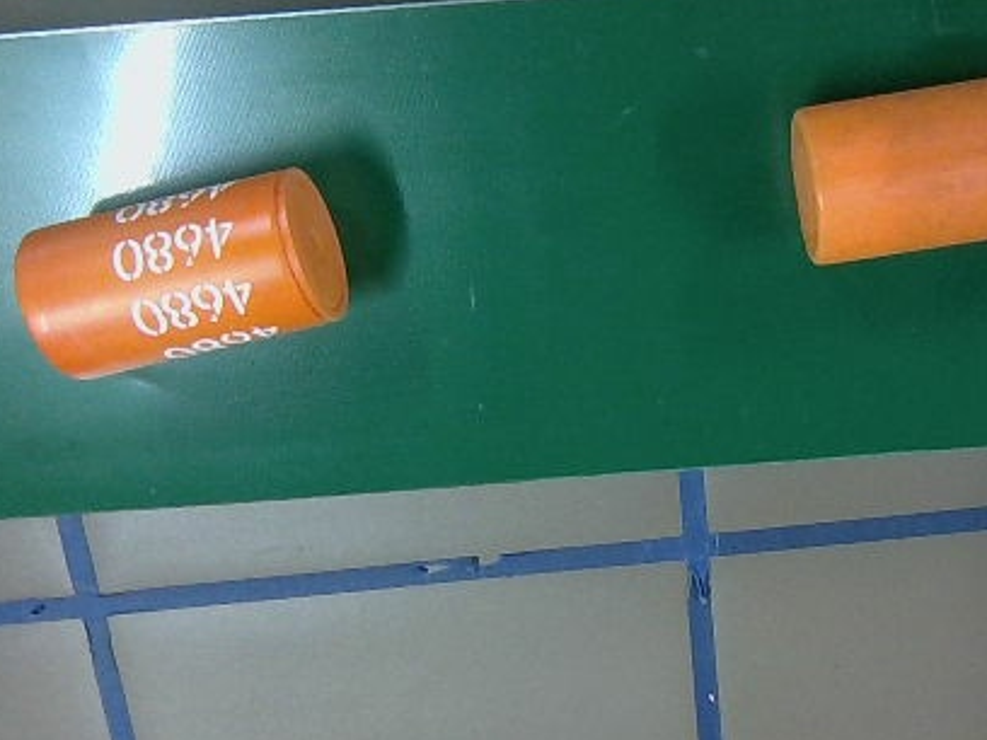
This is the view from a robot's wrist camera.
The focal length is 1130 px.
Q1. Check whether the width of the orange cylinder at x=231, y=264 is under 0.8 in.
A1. no

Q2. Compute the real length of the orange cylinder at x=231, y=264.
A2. That's around 3.5 in.

